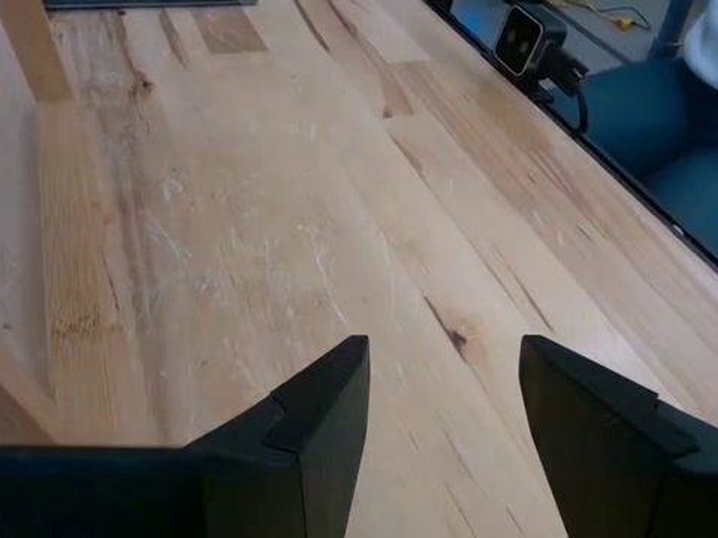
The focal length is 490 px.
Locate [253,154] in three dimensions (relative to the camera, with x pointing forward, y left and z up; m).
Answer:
(0.311, 0.066, 0.072)

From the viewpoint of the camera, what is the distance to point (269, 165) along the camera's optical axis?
0.307 metres

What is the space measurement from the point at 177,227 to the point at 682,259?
30.9cm

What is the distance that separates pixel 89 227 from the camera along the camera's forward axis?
256 millimetres

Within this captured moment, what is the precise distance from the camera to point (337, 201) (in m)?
0.294

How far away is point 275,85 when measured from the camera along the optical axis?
366 mm

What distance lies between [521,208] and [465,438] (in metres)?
0.166

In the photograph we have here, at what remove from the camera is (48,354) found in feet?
0.689

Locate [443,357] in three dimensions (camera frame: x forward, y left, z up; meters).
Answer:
(0.232, -0.041, -0.043)

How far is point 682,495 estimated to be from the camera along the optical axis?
50 mm

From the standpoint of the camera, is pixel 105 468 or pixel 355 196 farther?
pixel 355 196

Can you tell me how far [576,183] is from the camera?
0.339 metres

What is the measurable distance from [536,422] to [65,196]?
27.0 centimetres

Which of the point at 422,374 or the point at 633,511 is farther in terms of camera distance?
the point at 422,374

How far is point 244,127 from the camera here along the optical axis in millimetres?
328

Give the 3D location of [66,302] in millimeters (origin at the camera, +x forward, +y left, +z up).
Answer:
(227, 132, -15)

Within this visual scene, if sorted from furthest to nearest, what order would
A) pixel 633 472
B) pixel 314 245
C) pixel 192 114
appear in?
pixel 192 114 → pixel 314 245 → pixel 633 472

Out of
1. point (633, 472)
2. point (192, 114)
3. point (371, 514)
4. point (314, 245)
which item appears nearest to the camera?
point (633, 472)

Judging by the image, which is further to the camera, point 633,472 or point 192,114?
point 192,114

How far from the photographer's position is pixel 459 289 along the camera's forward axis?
26.1 cm

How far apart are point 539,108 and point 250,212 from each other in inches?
10.41

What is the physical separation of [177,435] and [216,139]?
193 mm

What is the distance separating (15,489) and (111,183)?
0.902 feet
